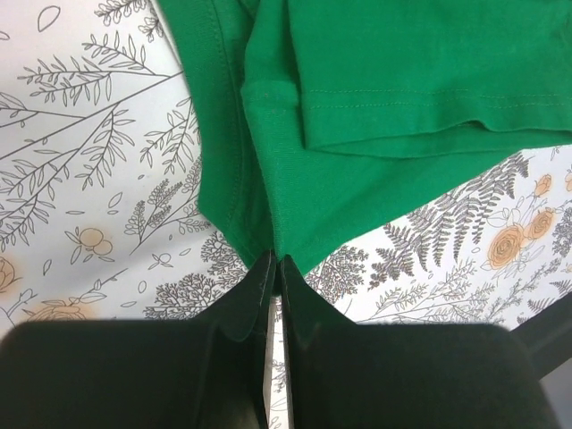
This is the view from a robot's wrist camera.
In this picture, how far from the camera is the cloth at column 357, row 80? (Unit: mm) Just the number.
172

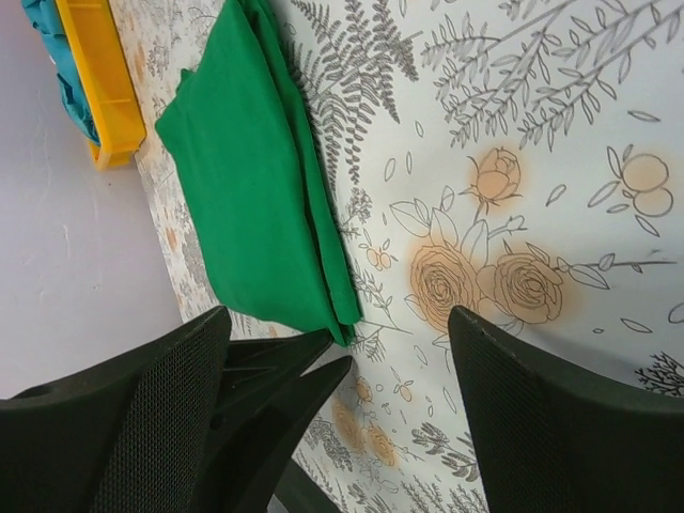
In this picture, how far from the camera is the green t-shirt at column 251, row 182? (Unit: mm) Just the number.
263

